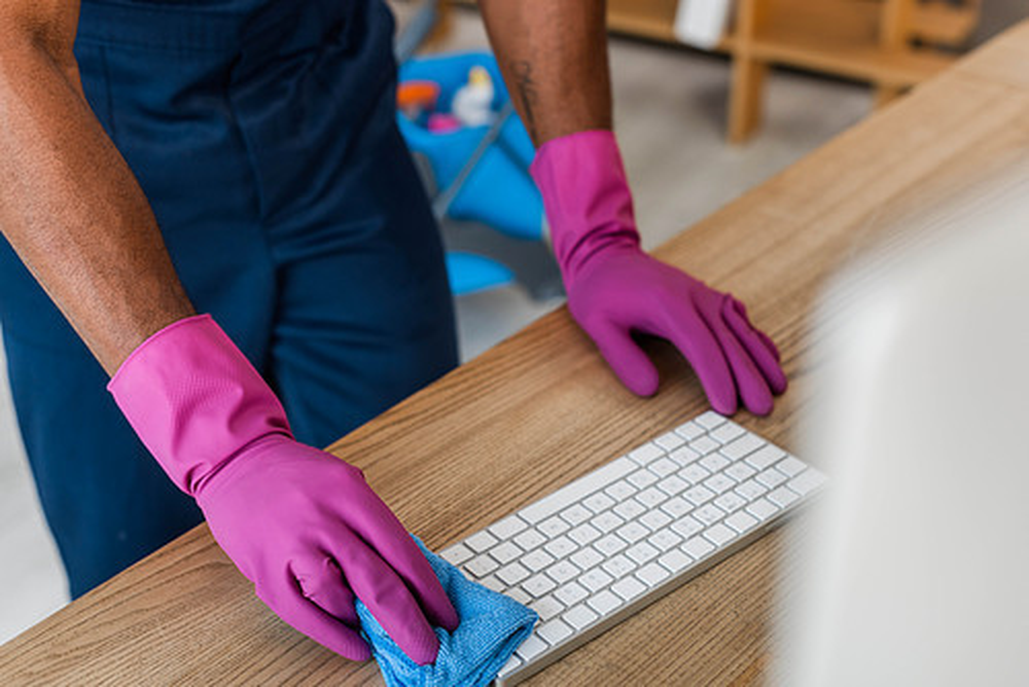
> From the camera's point of view, which is nearer: the pink rubber glove at <278, 496> or pixel <558, 91>?
The pink rubber glove at <278, 496>
> Depth estimate for the spacebar key at <577, 490>, please. In m, please.
1.20 metres
> Using depth, how far is the spacebar key at <577, 490> from the pink rubber glove at <278, 496>? In m, please.
0.21 metres
> Determine the distance from pixel <328, 323> to pixel <118, 60>. In m, please.
0.30 metres
> Distance of pixel <280, 504> from the lens? In m, please.
1.10 metres
> How far back from the lens is pixel <118, 60>? In m, please.
1.41 metres
> Find the real distance, not the image one, between pixel <280, 504> and pixel <558, 91>. In m, please.
0.53 metres
